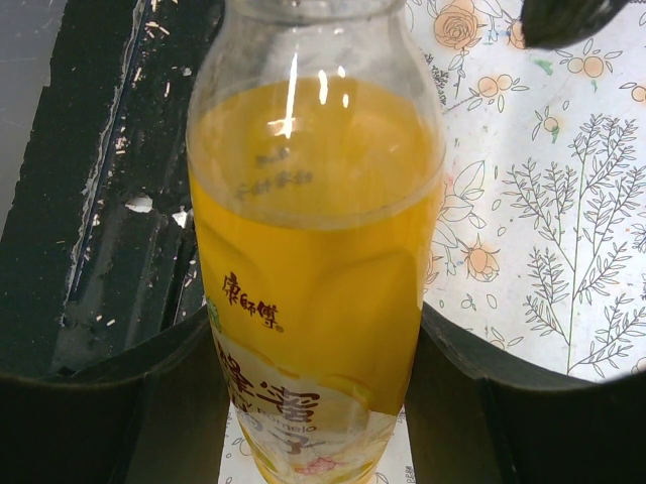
In this image, the depth of the point at (69,207) is roughly 24.9 centimetres.
Along the camera's viewing axis, the point at (70,390) is 4.7 centimetres out.
The real-world distance between the point at (70,390) and the point at (610,338) is approximately 24.8 centimetres.
Along the camera's viewing axis, the point at (463,222) is 22.5 centimetres out.
Seen from the camera, the point at (600,345) lies at a depth of 21.0 centimetres.
In this image, the depth of the point at (610,338) is roughly 21.0 centimetres.
The distance between the lens and the point at (613,77) is 22.6 centimetres.
From where the picture was taken, the point at (49,114) is about 25.9 centimetres away.
